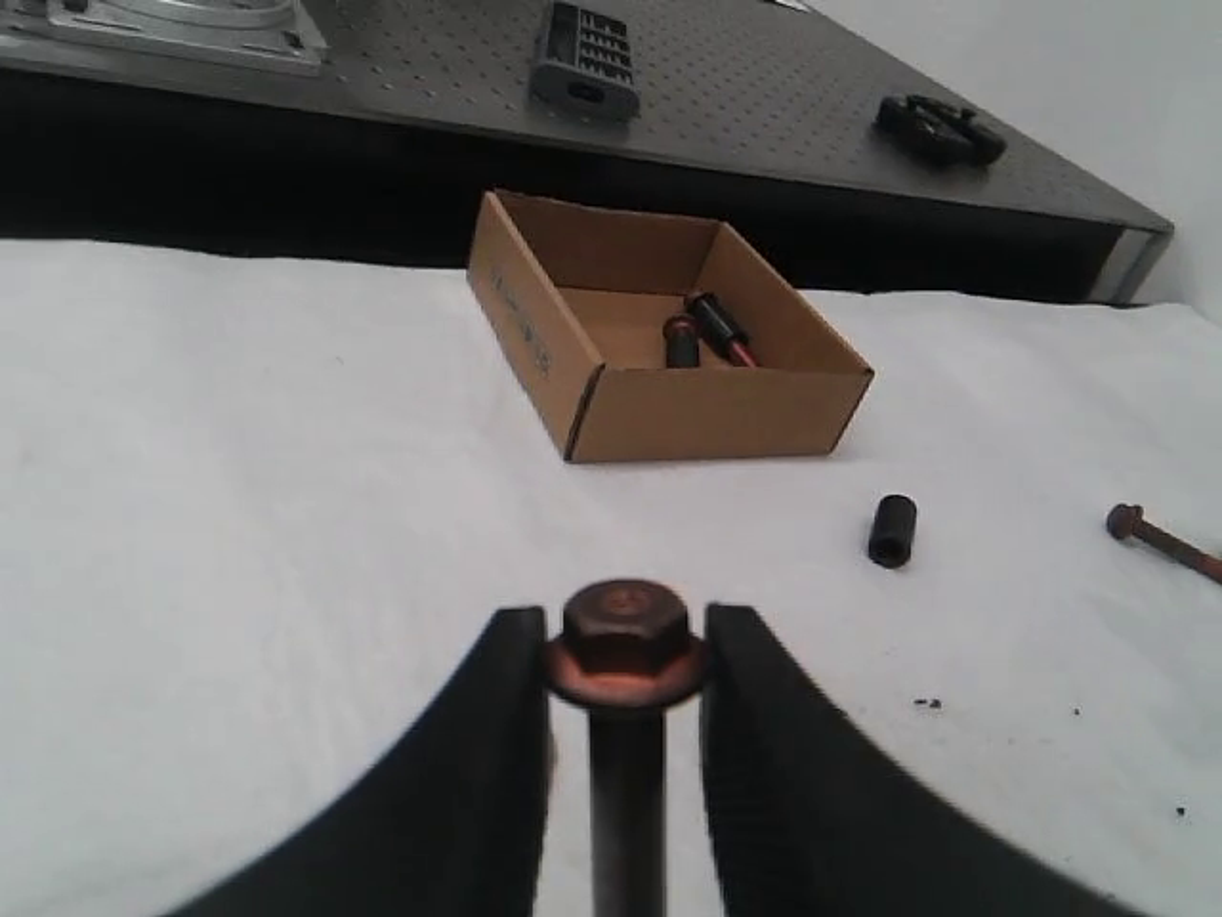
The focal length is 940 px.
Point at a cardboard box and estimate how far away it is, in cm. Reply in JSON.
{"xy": [579, 285], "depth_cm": 52.8}
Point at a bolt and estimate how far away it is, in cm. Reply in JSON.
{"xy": [1127, 520], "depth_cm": 47.8}
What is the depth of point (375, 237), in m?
0.533
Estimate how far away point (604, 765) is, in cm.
11.4
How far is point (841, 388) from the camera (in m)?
0.437
